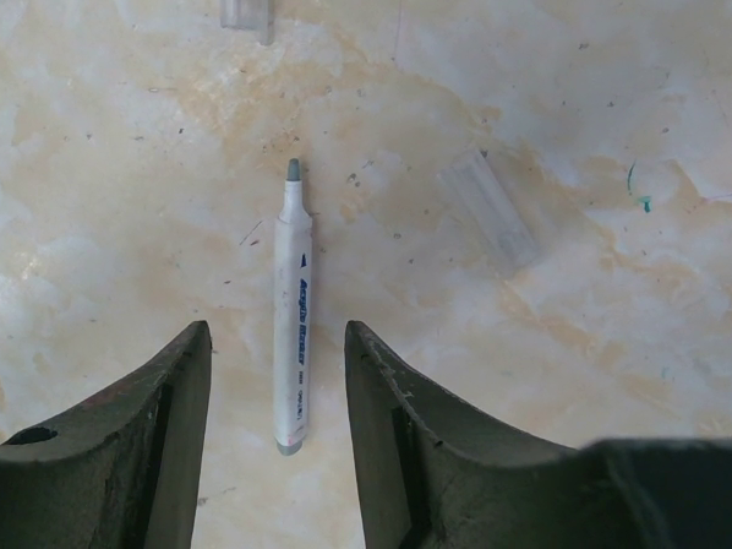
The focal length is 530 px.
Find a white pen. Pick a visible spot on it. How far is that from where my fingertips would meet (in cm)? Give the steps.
Where the fingertips would meet: at (278, 332), depth ≈ 14.9 cm
White pen: at (293, 316), depth ≈ 18.6 cm
Forward = object depth - fingertip depth = 18.6 - 14.9 = 3.7 cm
Right of the fingertips ≈ 0.4 cm
Down from the fingertips ≈ 0.0 cm
Total distance = sqrt(forward^2 + right^2 + down^2) = sqrt(3.7^2 + 0.4^2 + 0.0^2) = 3.7 cm
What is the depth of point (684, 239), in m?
0.167
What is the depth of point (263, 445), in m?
0.216
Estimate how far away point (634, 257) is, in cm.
17.1
